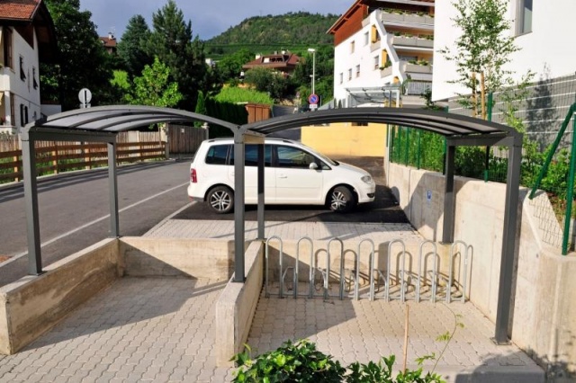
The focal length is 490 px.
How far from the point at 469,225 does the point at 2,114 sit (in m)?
28.3

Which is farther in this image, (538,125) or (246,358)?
(538,125)

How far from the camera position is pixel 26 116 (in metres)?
31.3

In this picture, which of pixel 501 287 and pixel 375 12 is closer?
pixel 501 287

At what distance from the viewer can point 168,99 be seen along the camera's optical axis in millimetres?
38781

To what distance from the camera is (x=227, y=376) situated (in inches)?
175

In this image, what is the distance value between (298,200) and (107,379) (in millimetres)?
7899

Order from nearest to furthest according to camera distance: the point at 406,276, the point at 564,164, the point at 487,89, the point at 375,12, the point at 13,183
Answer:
the point at 564,164
the point at 406,276
the point at 487,89
the point at 13,183
the point at 375,12

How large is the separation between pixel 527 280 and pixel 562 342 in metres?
0.73

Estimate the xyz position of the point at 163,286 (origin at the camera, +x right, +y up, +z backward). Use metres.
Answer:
(-1.83, -1.39, -7.12)

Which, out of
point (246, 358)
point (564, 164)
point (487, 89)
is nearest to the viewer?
point (246, 358)

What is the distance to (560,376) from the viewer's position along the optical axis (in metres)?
4.38

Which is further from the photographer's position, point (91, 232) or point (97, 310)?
point (91, 232)

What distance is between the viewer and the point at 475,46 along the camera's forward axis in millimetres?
11180

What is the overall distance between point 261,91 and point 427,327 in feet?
249

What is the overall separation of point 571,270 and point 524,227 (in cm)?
87

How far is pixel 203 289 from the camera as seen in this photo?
7.02 meters

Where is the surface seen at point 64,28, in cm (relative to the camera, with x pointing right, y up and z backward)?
(-1898, 1386, -4119)

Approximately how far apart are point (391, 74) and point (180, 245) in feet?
98.5

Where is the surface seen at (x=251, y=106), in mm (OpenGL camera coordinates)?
(-3717, 8673, -49500)

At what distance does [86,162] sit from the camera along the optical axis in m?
23.6

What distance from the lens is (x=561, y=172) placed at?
5.91 meters

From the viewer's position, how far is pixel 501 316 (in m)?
5.13
